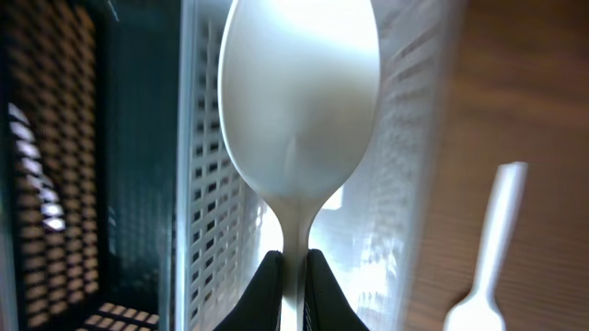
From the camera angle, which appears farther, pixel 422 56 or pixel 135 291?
pixel 135 291

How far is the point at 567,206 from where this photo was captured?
204 millimetres

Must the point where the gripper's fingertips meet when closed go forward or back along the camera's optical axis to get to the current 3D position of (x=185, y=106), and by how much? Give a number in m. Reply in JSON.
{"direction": "forward", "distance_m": 0.058}

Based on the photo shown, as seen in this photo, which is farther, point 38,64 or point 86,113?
point 86,113

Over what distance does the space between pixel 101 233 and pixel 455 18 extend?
0.327 meters

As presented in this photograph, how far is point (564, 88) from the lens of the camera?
0.192m

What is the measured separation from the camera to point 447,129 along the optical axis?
210 millimetres

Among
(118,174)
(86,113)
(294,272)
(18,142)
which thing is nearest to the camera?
(294,272)

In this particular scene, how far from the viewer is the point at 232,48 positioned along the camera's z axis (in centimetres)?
9.7

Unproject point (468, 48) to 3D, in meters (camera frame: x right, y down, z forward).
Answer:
(0.119, -0.078, 0.199)

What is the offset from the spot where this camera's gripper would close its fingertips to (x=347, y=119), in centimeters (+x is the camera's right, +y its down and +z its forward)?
(2.0, -5.1, 1.2)

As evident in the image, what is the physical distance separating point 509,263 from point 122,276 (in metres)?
0.330

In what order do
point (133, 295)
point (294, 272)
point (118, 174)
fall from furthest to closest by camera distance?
1. point (133, 295)
2. point (118, 174)
3. point (294, 272)

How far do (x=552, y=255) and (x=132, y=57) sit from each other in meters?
0.352

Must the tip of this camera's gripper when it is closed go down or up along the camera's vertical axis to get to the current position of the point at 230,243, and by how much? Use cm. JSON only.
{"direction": "down", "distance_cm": 2.7}

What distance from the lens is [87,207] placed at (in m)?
0.247

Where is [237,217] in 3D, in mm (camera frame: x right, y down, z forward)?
(-43, 43, 241)

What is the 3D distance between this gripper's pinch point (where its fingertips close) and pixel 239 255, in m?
0.169

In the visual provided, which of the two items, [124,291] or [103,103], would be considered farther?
[124,291]

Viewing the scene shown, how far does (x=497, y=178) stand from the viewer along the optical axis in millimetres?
209

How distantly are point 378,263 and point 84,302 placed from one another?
0.829 feet

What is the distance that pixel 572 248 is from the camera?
0.208 m

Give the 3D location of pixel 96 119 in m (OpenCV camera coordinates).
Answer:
(-0.160, -0.036, 0.242)

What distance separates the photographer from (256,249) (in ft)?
0.818

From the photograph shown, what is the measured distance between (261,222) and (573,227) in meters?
0.224

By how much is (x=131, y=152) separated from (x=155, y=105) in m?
0.048

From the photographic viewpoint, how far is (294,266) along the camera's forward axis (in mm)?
92
